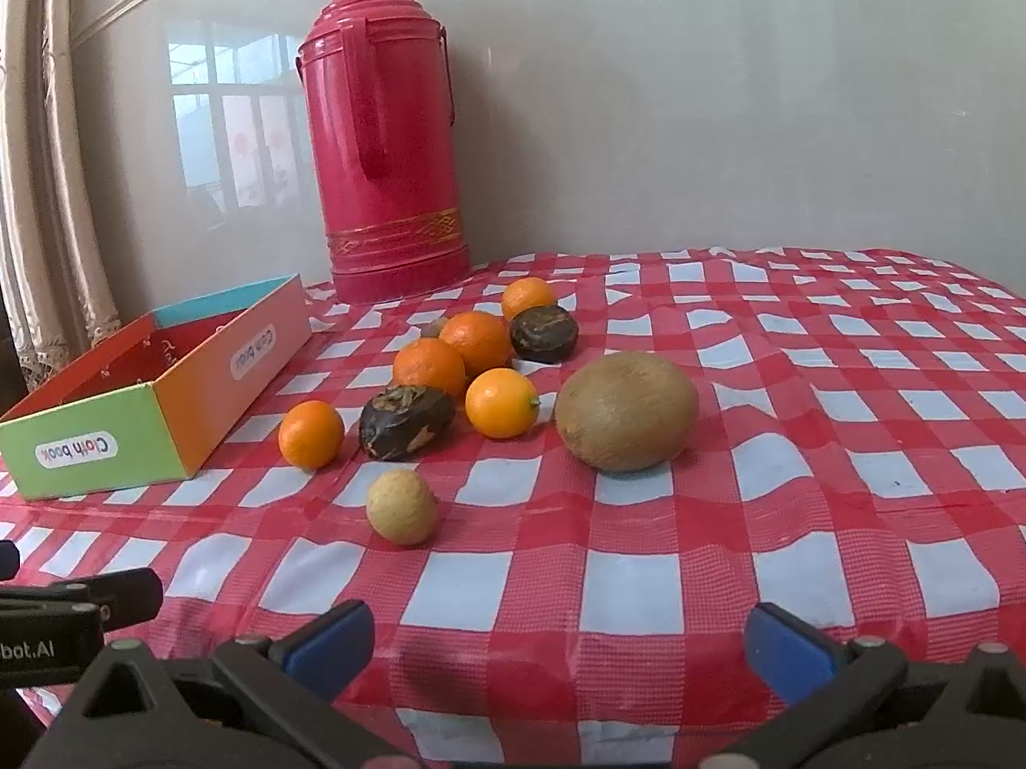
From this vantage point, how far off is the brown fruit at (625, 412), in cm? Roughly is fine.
Close to 21 centimetres.
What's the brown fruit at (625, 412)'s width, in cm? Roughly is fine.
6 centimetres
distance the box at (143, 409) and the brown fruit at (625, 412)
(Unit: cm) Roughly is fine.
About 24 centimetres apart.
